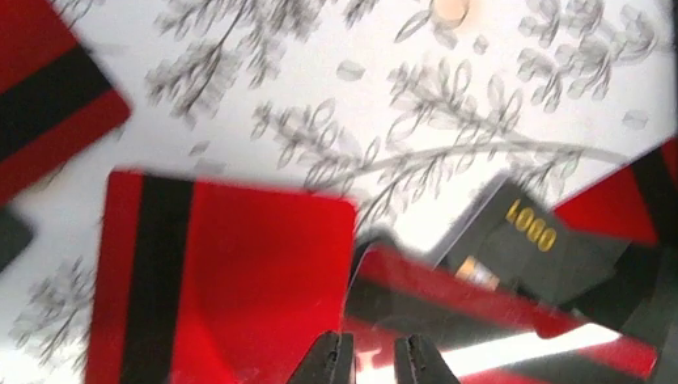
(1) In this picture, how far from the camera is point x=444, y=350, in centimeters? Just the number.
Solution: 14
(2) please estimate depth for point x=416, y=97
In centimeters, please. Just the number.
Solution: 13
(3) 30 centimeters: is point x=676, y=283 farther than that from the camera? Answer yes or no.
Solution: No
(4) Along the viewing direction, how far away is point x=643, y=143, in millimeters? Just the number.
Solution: 143
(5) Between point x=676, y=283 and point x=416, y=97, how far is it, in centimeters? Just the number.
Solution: 9
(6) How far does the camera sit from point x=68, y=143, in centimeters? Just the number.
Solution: 12
